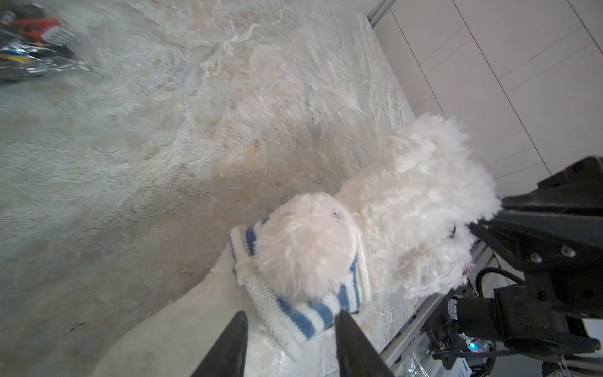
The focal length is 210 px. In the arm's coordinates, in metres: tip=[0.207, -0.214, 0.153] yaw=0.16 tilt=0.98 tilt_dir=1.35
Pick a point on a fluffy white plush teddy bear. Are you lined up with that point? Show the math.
Fluffy white plush teddy bear: pixel (384, 237)
Where the gripper would land if it went straight down: (216, 312)
Gap right in the picture ≈ 0.075 m
Gap up in the picture ≈ 0.046 m
Picture right, in the arm's axes = (cos(yaw), sin(yaw)) = (cos(0.16), sin(0.16)) = (0.987, 0.159)
Picture up, in the arm's axes = (-sin(yaw), cos(yaw)) = (-0.159, 0.987)
Move = gap right * picture right + gap up * picture up = 0.075 * (0.987, 0.159) + 0.046 * (-0.159, 0.987) = (0.067, 0.057) m
Target = tip + move = (0.207, -0.214) + (0.067, 0.057) = (0.274, -0.157) m
Distance to move = sqrt(0.067^2 + 0.057^2) = 0.088 m
Lined up (within 0.02 m)? 0.088 >= 0.02, so no
